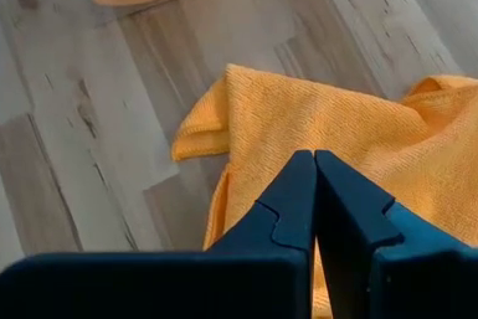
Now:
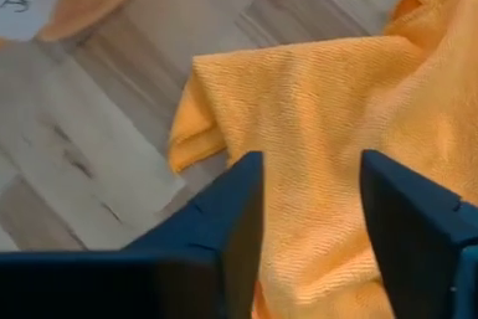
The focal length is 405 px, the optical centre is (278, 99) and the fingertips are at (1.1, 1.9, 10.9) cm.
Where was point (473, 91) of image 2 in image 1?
[462, 178]
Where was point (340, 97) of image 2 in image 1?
[346, 143]
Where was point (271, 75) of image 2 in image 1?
[292, 102]
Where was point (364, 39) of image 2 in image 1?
[382, 100]
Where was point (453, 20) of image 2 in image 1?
[463, 112]
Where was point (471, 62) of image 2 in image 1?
[468, 153]
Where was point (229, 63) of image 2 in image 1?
[258, 80]
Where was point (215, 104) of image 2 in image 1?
[233, 111]
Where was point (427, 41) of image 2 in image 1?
[436, 122]
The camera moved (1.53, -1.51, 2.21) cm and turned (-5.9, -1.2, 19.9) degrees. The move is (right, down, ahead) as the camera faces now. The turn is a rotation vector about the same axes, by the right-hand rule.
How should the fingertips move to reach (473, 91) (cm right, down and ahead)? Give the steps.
Match in image 1: (462, 178)
Lens distortion: small
Without the rotation = (462, 178) rotated by (5.9, 1.2, -19.9) degrees = (480, 68)
Shift in y = 68 - 91 = -23 px
Pixels from centre = 68 - 99 = -31 px
Depth = (focal length * move down - pixels from centre * move ahead) / shift = (405 * (-1.51) - (-31) * 2.21) / (-23) = (-611.55 - (-68.51)) / (-23) = -543.04 / (-23) = 23.6 cm
Right of the camera = (x - centre x) * depth / focal length = (473 - 278) * 23.6 / 405 = 11.4 cm
Down from the camera = (y - centre y) * depth / focal length = (91 - 99) * 23.6 / 405 = -0.5 cm
From the fingertips = (right, down, depth) - fingertips = (11.4, -0.5, 23.6) - (1.1, 1.9, 10.9) = (10.3, -2.4, 12.7) cm
Is that point where the fingertips would close? no
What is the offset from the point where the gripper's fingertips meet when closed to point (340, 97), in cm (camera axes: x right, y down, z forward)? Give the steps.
Match in image 1: (346, 143)
Lens distortion: small
Without the rotation = (346, 143) rotated by (5.9, 1.2, -19.9) degrees = (358, 75)
Shift in y = 75 - 97 = -22 px
Pixels from centre = 75 - 99 = -24 px
Depth = (focal length * move down - pixels from centre * move ahead) / shift = (405 * (-1.51) - (-24) * 2.21) / (-22) = (-611.55 - (-53.04)) / (-22) = -558.51 / (-22) = 25.4 cm
Right of the camera = (x - centre x) * depth / focal length = (340 - 278) * 25.4 / 405 = 3.9 cm
Down from the camera = (y - centre y) * depth / focal length = (97 - 99) * 25.4 / 405 = -0.1 cm
From the fingertips = (right, down, depth) - fingertips = (3.9, -0.1, 25.4) - (1.1, 1.9, 10.9) = (2.8, -2.0, 14.5) cm
Is that point where the fingertips would close? no
